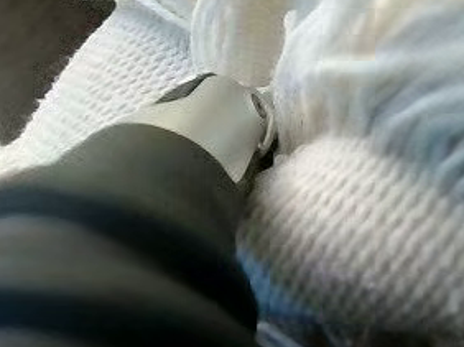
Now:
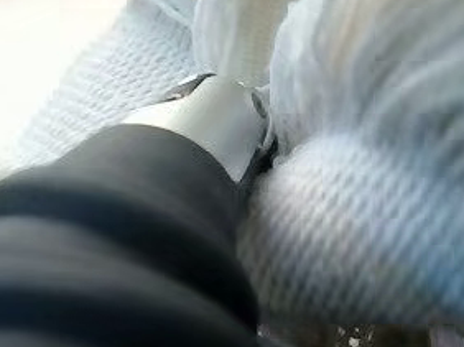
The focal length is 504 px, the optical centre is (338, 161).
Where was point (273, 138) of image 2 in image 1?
moved
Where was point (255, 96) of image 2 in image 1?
moved
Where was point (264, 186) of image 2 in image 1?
moved
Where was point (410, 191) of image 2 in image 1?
moved
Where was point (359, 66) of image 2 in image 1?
moved
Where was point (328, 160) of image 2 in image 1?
moved
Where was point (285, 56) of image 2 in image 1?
moved
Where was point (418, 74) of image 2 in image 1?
moved
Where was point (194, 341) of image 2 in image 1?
on the gripper
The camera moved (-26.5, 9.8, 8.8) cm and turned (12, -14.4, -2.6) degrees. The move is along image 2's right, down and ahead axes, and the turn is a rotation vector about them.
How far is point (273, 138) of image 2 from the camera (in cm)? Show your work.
In image 1: it moved, so can't triangulate
Estimated depth ≈ 9.5 cm
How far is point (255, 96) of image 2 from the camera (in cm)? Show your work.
In image 1: it moved, so can't triangulate
Estimated depth ≈ 9.6 cm
